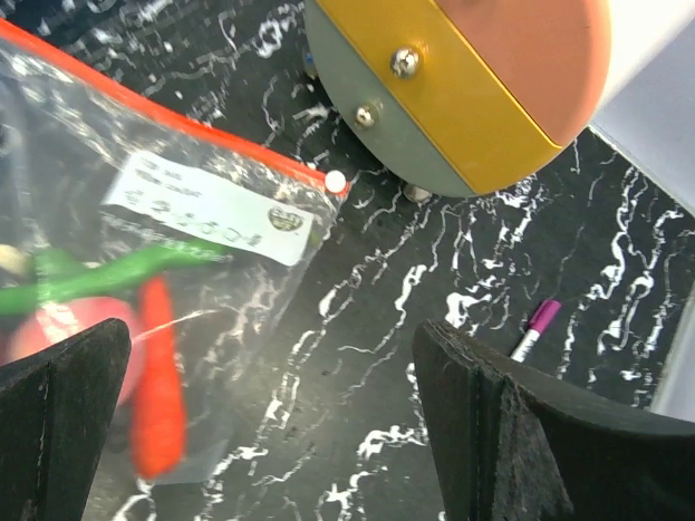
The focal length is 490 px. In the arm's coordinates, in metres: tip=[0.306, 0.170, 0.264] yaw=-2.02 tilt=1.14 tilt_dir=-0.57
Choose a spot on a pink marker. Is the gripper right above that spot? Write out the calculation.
Pink marker: at (536, 326)
Going straight down, the gripper lands at: (202, 370)
Gap right in the picture: about 0.315 m
Gap up in the picture: about 0.042 m
Picture right, in the arm's axes = (cos(yaw), sin(yaw)) = (cos(-2.02), sin(-2.02)) = (-0.434, -0.901)
Picture up, in the arm's axes = (-sin(yaw), cos(yaw)) = (0.901, -0.434)
Move = gap right * picture right + gap up * picture up = 0.315 * (-0.434, -0.901) + 0.042 * (0.901, -0.434) = (-0.099, -0.302) m
New position = tip + move = (0.306, 0.170) + (-0.099, -0.302) = (0.207, -0.132) m
Length of the move = sqrt((-0.099)^2 + (-0.302)^2) = 0.318 m
Lined up (within 0.02 m)? 0.318 >= 0.02, so no
